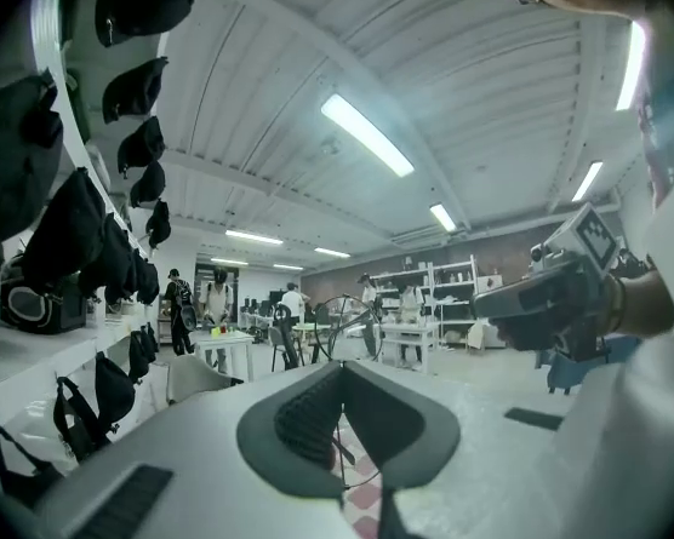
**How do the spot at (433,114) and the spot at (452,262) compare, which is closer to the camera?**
spot at (433,114)

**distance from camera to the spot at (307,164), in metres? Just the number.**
2.15

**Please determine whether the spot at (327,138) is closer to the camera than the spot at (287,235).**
Yes

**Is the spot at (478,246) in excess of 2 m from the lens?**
Yes

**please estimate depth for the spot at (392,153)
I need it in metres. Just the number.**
1.54

